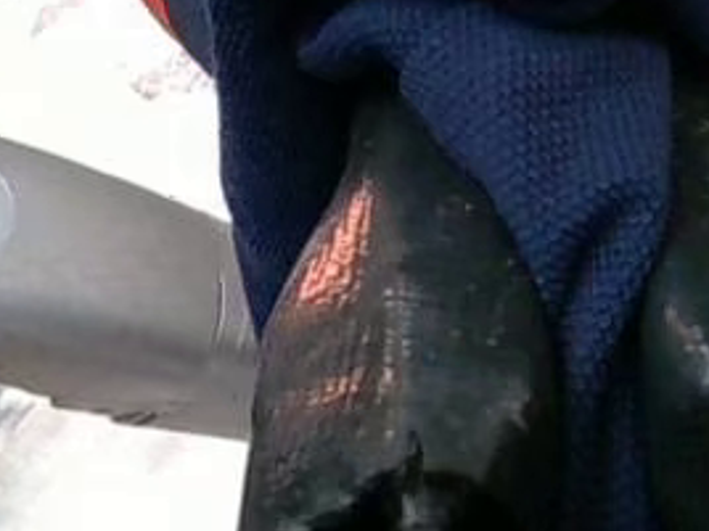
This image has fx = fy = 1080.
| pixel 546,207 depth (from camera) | 6.0 cm |
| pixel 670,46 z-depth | 6.7 cm |
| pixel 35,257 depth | 35.3 cm |
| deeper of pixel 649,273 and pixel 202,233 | pixel 202,233 |
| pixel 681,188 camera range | 6.0 cm |
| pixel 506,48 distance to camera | 6.4 cm |
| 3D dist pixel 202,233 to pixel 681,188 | 35.5 cm |
